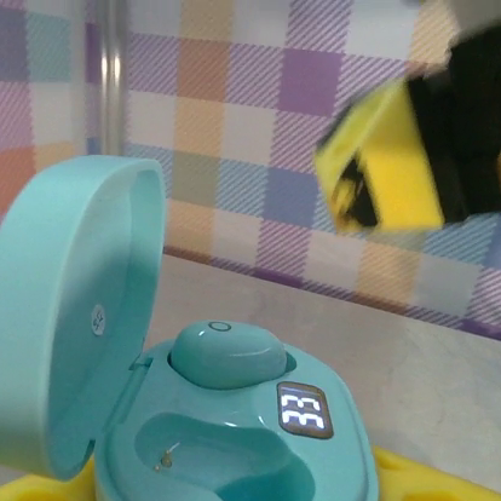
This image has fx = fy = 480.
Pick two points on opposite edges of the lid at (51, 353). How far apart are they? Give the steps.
Actual size ~ 4.0 cm
Edges: (23, 470), (101, 156)
Size in pixels = sqrt((101 - 23)**2 + (470 - 156)**2) = 324 px
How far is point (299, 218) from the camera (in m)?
0.79
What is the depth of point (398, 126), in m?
0.17
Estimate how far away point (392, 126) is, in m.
0.16
